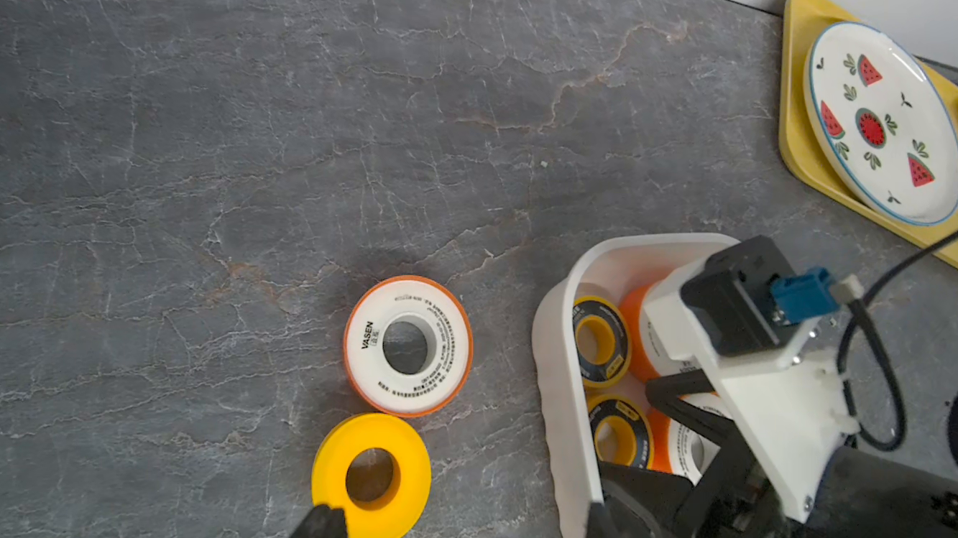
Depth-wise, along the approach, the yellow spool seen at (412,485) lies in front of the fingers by 10 cm.
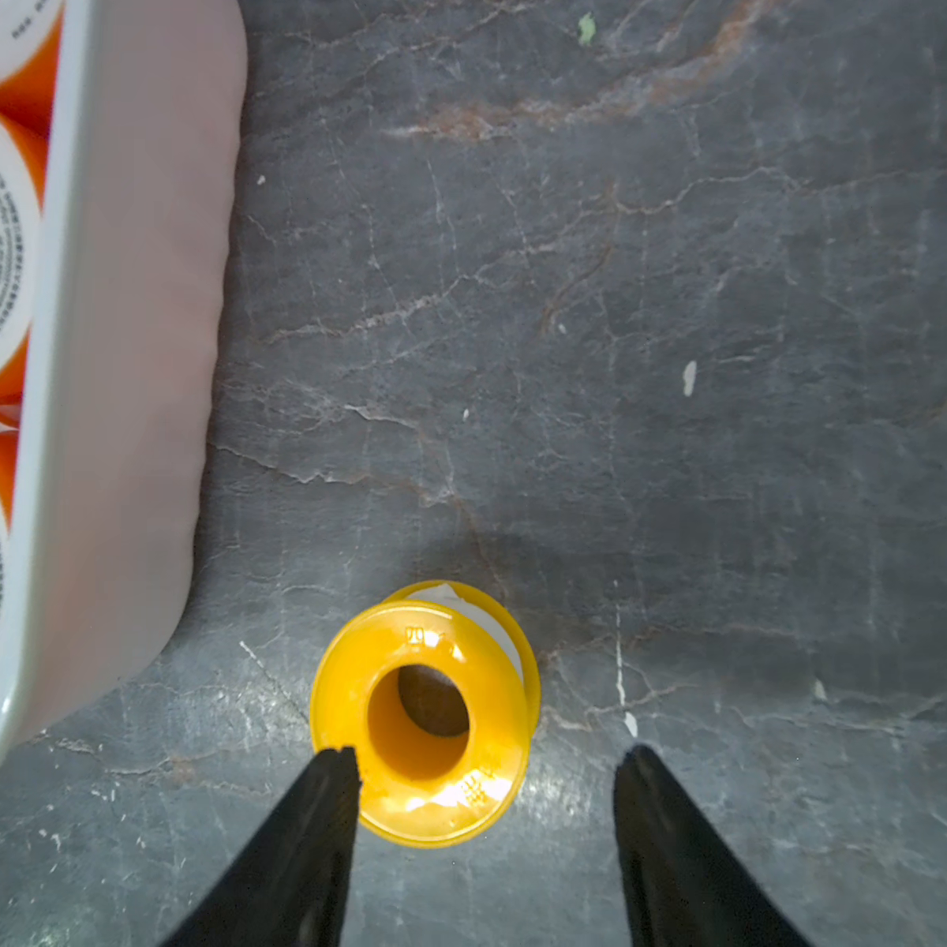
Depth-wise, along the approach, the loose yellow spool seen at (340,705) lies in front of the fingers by 3 cm.
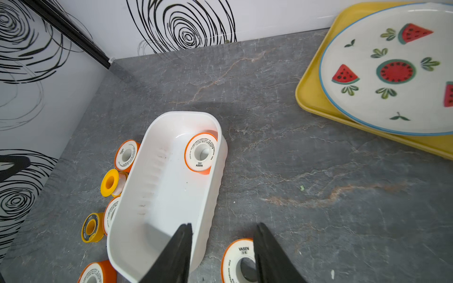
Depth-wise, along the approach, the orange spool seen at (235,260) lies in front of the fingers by 6 cm.
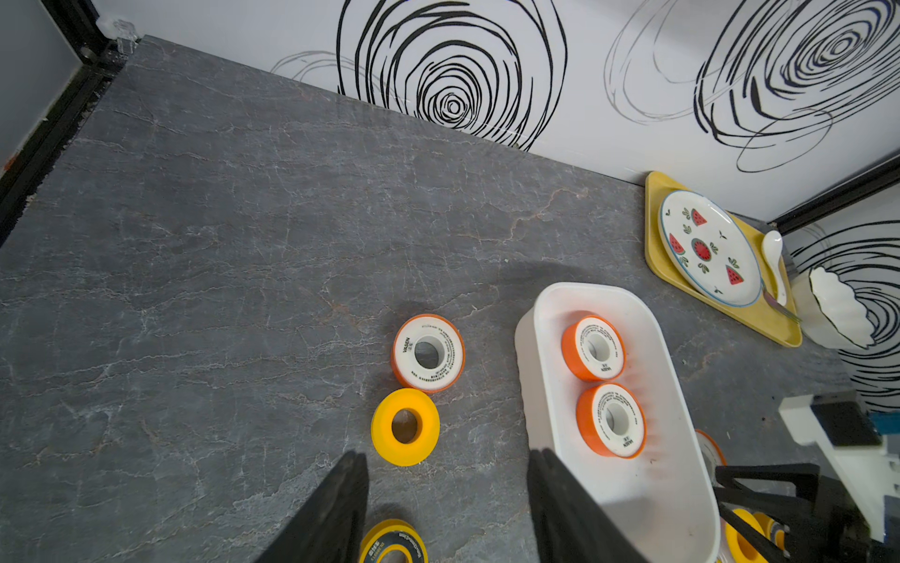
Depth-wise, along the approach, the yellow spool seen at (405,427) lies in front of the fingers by 14 cm.
